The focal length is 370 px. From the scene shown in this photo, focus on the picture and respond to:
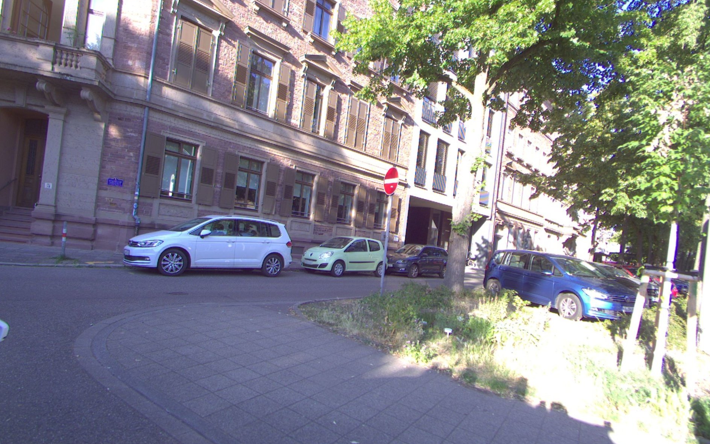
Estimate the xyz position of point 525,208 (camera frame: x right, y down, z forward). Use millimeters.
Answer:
(16079, -1239, 34839)

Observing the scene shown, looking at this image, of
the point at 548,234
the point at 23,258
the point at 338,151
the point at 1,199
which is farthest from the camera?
the point at 548,234

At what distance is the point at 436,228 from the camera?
3275 cm

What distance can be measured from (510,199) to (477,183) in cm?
2454

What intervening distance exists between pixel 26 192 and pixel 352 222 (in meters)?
12.6

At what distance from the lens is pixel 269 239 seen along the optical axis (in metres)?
10.9

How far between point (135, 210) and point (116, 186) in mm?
908

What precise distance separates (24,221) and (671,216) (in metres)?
16.0

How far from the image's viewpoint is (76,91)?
1120 centimetres

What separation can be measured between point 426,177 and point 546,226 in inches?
905

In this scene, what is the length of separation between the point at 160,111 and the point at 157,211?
3129mm

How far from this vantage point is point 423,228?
28395mm

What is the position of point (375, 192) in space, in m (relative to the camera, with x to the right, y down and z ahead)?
(1.06, -1.48, 19.77)

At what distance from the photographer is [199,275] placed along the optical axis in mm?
10104

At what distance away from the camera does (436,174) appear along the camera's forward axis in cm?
2391

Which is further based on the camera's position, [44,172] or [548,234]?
[548,234]

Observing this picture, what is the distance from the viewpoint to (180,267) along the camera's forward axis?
9.12 metres

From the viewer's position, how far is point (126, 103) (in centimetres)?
1176

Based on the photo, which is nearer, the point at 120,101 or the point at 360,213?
the point at 120,101

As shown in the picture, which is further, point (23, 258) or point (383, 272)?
point (383, 272)

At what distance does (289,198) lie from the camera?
52.4 feet

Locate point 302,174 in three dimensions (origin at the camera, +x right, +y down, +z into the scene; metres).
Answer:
(-2.41, -2.08, 17.12)

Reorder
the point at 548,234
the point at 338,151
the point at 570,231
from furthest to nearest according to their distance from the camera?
1. the point at 570,231
2. the point at 548,234
3. the point at 338,151
